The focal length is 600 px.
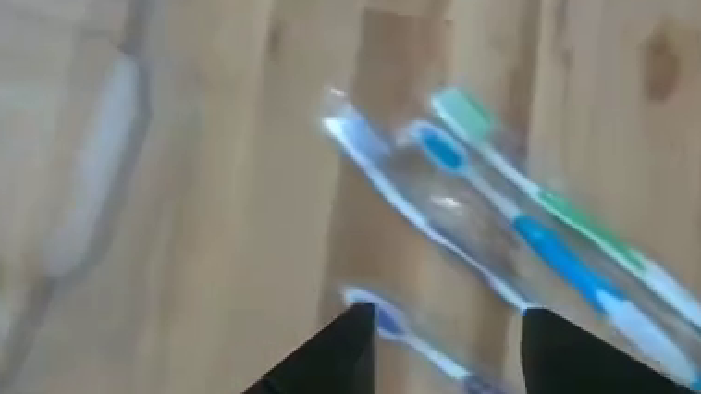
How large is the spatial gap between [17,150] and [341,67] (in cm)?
15.5

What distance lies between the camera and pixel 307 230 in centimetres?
28.1

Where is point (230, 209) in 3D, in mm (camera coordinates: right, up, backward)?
(-55, -6, -283)

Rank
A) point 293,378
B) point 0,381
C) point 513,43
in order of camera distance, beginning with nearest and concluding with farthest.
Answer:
point 293,378 < point 0,381 < point 513,43

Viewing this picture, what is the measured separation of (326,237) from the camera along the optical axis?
280mm

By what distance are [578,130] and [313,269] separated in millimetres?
145

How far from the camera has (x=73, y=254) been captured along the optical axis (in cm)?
27.9

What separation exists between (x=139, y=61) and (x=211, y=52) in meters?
0.034

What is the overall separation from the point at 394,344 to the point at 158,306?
0.356ft

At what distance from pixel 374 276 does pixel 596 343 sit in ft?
0.630

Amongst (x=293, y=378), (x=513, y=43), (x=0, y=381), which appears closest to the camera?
(x=293, y=378)

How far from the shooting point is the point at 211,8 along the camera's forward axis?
0.304 meters

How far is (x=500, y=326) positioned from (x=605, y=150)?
0.101 metres

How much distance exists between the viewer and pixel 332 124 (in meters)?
0.291

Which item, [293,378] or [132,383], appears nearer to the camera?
[293,378]

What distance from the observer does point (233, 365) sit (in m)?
0.268

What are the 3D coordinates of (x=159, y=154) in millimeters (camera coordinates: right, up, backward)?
(-88, 19, -289)

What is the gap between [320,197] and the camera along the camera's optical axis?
0.284m

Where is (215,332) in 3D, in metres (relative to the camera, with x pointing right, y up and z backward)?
(-0.060, -0.061, -0.272)

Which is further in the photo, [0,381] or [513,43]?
[513,43]

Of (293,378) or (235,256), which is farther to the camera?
(235,256)

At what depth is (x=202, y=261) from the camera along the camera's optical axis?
27.9cm

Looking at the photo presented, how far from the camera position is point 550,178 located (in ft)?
0.931
